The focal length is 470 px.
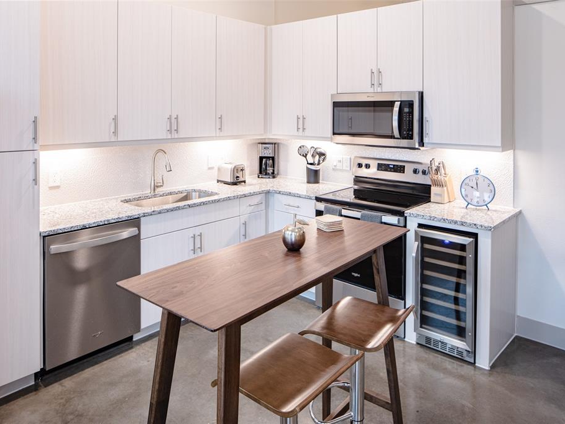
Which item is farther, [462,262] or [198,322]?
[462,262]

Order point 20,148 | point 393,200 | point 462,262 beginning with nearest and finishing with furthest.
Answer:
point 20,148
point 462,262
point 393,200

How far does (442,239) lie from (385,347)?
3.94 feet

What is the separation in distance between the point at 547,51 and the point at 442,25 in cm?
69

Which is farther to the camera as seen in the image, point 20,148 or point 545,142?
point 545,142

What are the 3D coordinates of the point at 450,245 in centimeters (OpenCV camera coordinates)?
(109, 21, 304)

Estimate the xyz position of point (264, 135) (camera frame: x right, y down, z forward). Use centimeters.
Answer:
(-17, -72, 442)

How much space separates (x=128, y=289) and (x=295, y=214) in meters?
2.51

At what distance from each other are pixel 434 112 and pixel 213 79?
178 cm

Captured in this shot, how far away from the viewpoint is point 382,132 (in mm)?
3581

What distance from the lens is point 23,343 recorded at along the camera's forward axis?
2599 mm

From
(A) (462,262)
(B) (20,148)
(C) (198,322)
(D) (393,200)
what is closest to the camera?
(C) (198,322)

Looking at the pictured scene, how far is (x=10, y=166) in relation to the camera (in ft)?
7.98

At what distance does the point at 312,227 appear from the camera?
8.07 feet

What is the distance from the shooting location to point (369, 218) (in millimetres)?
3416

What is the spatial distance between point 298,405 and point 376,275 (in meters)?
0.99

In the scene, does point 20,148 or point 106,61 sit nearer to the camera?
point 20,148

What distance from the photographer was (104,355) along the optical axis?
3079 millimetres

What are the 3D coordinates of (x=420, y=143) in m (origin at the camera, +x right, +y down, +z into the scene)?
(1.00, -0.49, 3.42)

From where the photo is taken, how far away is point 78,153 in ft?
11.0

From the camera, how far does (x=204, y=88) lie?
3.81m

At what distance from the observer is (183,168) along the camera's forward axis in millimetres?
4100

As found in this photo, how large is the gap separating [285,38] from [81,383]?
3195mm
